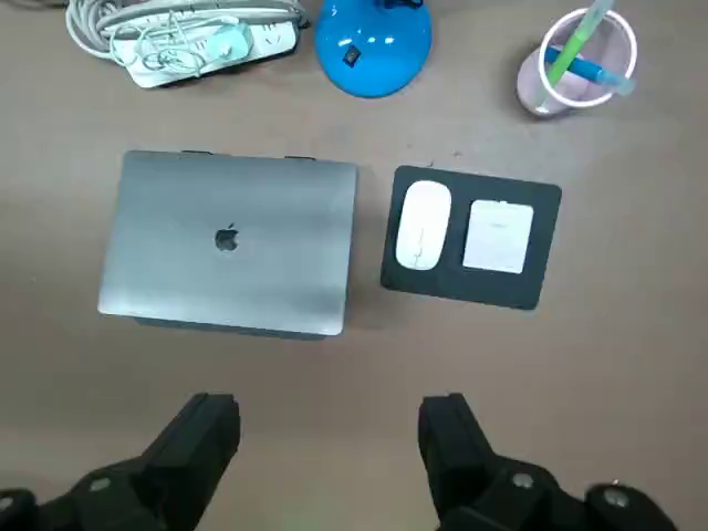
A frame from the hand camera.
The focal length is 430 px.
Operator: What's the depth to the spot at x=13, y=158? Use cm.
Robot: 59.3
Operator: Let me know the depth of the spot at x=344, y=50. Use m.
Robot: 0.512
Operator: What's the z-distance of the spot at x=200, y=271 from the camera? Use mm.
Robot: 519
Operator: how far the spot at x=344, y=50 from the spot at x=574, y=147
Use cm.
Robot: 30.1
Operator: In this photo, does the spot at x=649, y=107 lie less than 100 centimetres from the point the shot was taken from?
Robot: Yes
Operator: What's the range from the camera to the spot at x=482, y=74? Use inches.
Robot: 20.1
